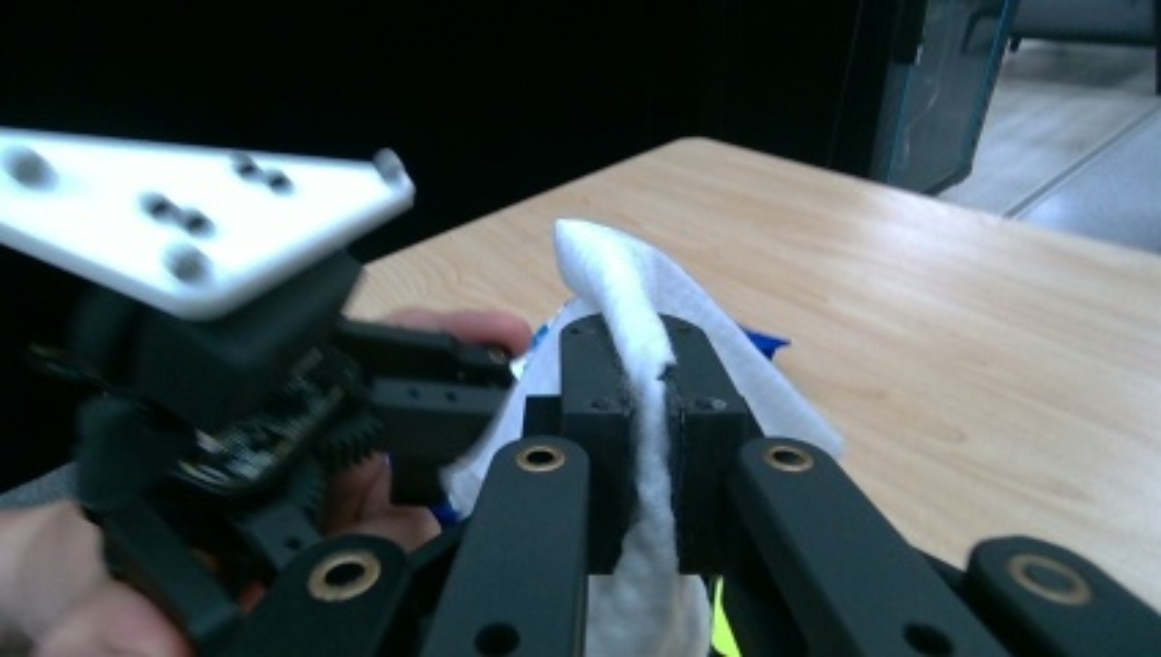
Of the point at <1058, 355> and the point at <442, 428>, the point at <442, 428> is higher.
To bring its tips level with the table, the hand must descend 16 centimetres.
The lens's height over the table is 23 centimetres.
